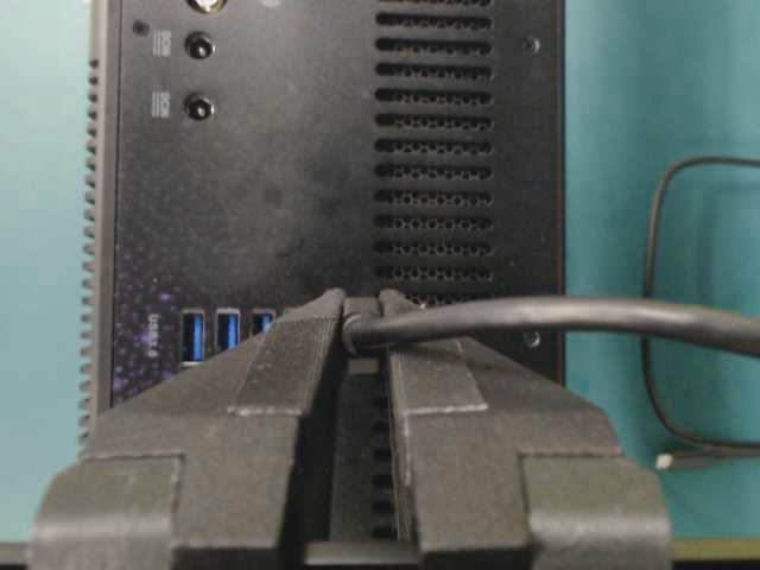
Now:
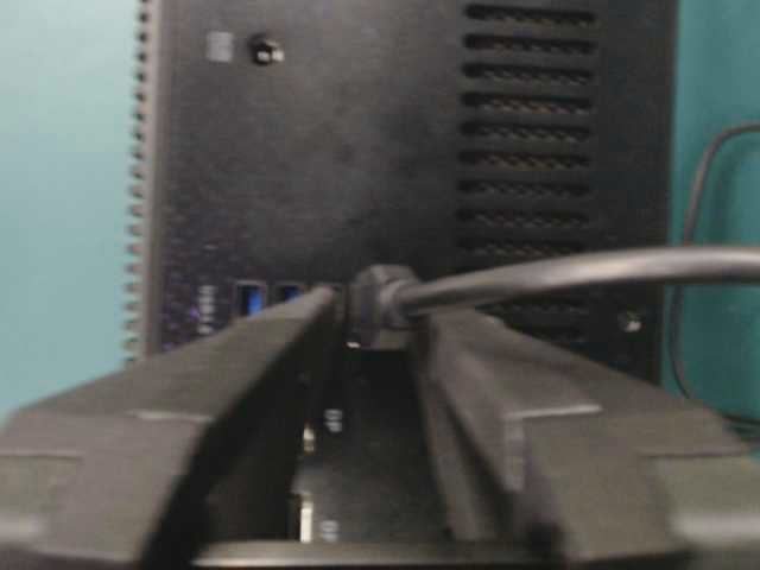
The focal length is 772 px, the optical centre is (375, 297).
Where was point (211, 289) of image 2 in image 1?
[157, 317]
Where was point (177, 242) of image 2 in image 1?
[125, 277]
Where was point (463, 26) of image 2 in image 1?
[374, 82]
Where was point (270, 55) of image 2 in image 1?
[206, 110]
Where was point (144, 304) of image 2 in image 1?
[96, 331]
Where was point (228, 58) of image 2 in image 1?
[168, 114]
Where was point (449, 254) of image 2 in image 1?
[368, 281]
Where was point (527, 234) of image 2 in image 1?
[438, 262]
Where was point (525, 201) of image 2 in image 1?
[435, 233]
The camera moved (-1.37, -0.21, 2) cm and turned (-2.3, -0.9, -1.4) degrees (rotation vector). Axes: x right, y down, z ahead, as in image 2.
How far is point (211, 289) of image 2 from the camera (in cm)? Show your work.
Same point in image 1: (157, 317)
Lens distortion: small
Without the rotation = (157, 317) rotated by (2.3, 0.9, 1.4) degrees = (170, 281)
Shift in x = 170 - 211 = -41 px
Pixels from centre = 170 - 375 = -205 px
Depth = (focal length * move right - pixels from centre * move ahead) / shift = (772 * (-1.37) - (-205) * 2) / (-41) = (-1057.64 - (-410)) / (-41) = -647.64 / (-41) = 15.8 cm
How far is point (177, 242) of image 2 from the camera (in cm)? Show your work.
Same point in image 1: (125, 277)
Lens distortion: small
Without the rotation = (125, 277) rotated by (2.3, 0.9, 1.4) degrees = (139, 240)
Shift in x = 139 - 177 = -38 px
Pixels from centre = 139 - 375 = -236 px
Depth = (focal length * move right - pixels from centre * move ahead) / shift = (772 * (-1.37) - (-236) * 2) / (-38) = (-1057.64 - (-472)) / (-38) = -585.64 / (-38) = 15.4 cm
